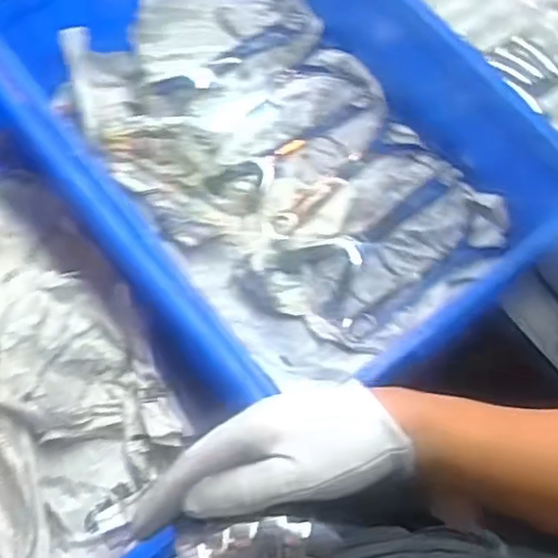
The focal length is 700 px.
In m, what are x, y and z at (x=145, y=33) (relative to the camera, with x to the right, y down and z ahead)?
(-0.156, -0.286, 0.808)

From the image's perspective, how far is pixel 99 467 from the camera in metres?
0.670

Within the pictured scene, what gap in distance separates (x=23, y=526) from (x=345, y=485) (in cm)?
42.3

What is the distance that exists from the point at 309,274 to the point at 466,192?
7.82 inches

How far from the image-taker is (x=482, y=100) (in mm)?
685

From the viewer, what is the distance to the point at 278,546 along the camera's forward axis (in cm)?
33.6

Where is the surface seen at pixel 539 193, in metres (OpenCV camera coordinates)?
(0.258, -0.085, 0.685)

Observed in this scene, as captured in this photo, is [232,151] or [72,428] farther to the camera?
[232,151]

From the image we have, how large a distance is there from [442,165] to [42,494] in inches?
20.60

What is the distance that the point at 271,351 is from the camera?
0.687 meters

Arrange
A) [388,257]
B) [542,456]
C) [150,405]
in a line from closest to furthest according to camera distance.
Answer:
[542,456] < [150,405] < [388,257]

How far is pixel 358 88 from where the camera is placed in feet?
2.591

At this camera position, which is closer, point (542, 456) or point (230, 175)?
point (542, 456)

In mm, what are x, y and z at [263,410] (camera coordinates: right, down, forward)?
(-8, 68, 362)

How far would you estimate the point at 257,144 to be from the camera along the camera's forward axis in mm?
742

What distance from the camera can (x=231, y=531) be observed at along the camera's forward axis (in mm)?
345

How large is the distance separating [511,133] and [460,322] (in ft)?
0.710

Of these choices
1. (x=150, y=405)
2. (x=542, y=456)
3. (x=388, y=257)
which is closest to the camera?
(x=542, y=456)

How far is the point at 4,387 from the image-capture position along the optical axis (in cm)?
64.8

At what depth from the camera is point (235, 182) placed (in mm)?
734

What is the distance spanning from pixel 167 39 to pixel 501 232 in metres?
0.439

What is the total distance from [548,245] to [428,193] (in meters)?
0.135
